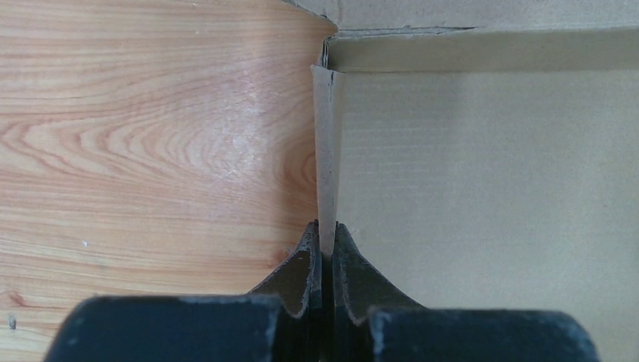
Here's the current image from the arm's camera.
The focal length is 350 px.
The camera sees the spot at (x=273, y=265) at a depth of 7 in.
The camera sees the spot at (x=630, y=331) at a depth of 8 in.
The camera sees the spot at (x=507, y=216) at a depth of 7 in.
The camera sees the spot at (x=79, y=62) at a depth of 6 in.
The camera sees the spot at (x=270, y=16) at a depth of 6 in.
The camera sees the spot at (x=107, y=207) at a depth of 6 in.
